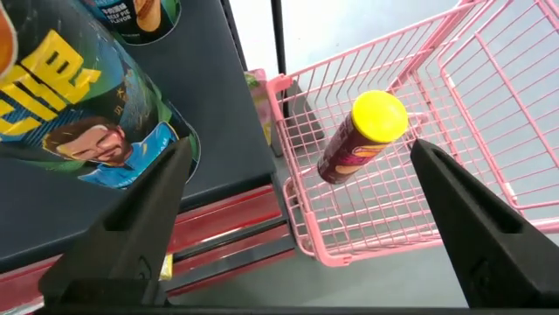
Question: Need the closer of the yellow-lidded can located at <358, 139> and the green-black can located at <79, 114> to the camera.
A. the green-black can
B. the yellow-lidded can
Answer: A. the green-black can

Question: Need the closer of the spot at <138, 114> and the spot at <292, 268> to the camera.
A. the spot at <292, 268>
B. the spot at <138, 114>
Answer: B. the spot at <138, 114>

Question: Need the closer of the spot at <24, 254> and the spot at <262, 275> to the camera.
A. the spot at <262, 275>
B. the spot at <24, 254>
Answer: B. the spot at <24, 254>

Question: Need the closer of the spot at <428, 159> and the spot at <300, 248> to the camera.
A. the spot at <428, 159>
B. the spot at <300, 248>
Answer: A. the spot at <428, 159>

Question: If I'm looking through this camera, how far away is the spot at <422, 276>?
A. 1005 mm
B. 1728 mm
C. 5116 mm
D. 2974 mm
Answer: A. 1005 mm

Question: how far away is the yellow-lidded can located at <358, 139> from the green-black can located at <79, 114>
A. 152 mm
B. 597 mm
C. 301 mm
D. 77 mm
Answer: C. 301 mm

Question: need distance the spot at <422, 276> to the spot at <300, 248>
A. 210 mm
B. 45 mm
C. 97 mm
D. 455 mm
Answer: D. 455 mm

Question: Estimate the real-world distance between the spot at <292, 268> and the spot at <138, 114>.
A. 210 mm
B. 594 mm
C. 353 mm
D. 999 mm
Answer: D. 999 mm

